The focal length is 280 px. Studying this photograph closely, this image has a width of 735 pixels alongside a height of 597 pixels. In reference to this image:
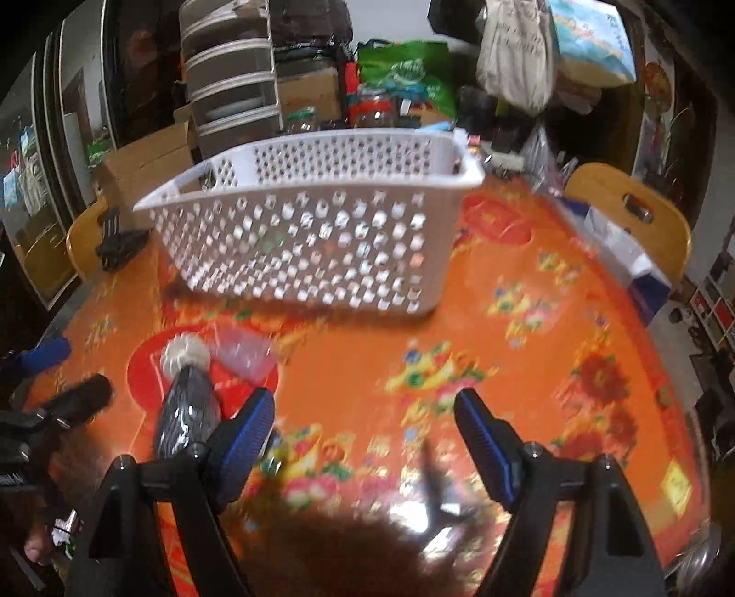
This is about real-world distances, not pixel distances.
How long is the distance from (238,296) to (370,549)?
26.6 centimetres

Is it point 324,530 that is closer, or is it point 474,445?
point 474,445

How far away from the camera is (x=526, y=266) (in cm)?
29.9

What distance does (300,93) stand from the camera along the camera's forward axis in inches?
32.65

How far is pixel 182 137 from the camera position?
463 mm

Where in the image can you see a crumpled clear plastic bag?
[244,354]

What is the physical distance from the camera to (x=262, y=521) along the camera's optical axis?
0.438 feet

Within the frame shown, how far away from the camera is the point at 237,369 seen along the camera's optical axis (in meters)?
0.209

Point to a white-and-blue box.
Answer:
(620, 248)

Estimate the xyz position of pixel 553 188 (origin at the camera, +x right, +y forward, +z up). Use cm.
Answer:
(61.3, 70.0, 40.9)

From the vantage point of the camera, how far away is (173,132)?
43.5 cm

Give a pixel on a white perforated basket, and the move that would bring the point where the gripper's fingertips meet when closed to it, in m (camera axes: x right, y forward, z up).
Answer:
(313,239), offset (-0.037, 0.060, 0.088)

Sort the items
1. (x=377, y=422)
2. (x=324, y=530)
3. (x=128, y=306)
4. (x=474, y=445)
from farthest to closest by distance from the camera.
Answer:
(x=128, y=306), (x=377, y=422), (x=324, y=530), (x=474, y=445)

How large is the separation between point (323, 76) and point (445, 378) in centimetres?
114.4

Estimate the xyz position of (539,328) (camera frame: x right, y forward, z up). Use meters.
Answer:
(0.167, 0.231, -0.014)

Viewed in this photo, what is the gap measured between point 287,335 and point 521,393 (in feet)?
0.662

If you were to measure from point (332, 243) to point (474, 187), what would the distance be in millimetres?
101

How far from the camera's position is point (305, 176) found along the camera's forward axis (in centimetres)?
35.9

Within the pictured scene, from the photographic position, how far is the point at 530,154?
699 mm
